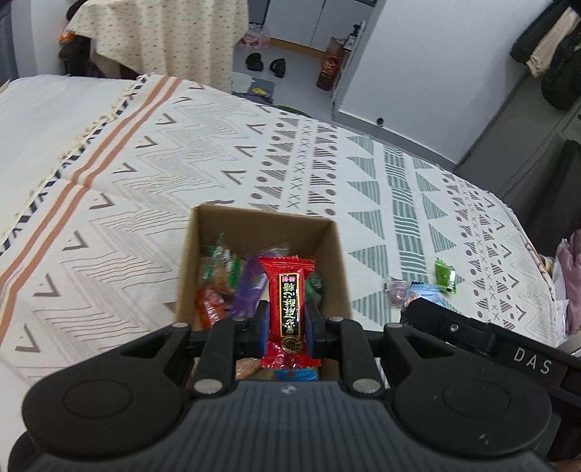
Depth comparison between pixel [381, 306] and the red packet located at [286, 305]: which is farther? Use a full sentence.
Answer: As for pixel [381, 306] and the red packet located at [286, 305], the farther away is pixel [381, 306].
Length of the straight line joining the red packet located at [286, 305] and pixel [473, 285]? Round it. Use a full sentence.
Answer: A straight line from the red packet located at [286, 305] to pixel [473, 285] would be 47 cm long.
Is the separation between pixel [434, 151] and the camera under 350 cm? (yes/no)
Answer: Yes.
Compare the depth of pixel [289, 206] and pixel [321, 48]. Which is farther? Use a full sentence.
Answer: Between pixel [289, 206] and pixel [321, 48], the greater distance from the camera belongs to pixel [321, 48].
